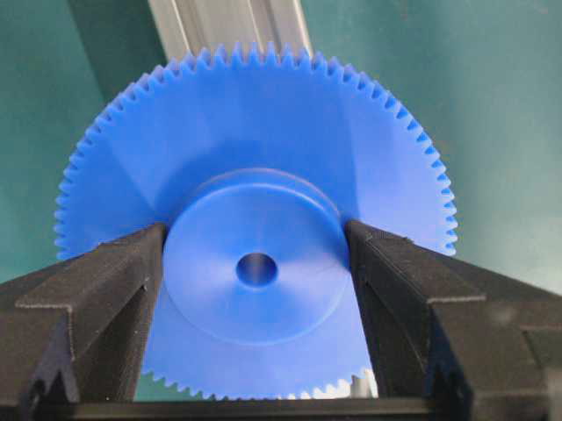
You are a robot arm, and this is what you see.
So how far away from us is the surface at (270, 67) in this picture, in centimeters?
15.0 cm.
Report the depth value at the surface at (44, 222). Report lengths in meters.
0.300 m.
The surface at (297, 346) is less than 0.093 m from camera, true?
No.
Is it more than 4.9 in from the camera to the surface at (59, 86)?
Yes.
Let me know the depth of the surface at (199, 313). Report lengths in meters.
0.164 m.
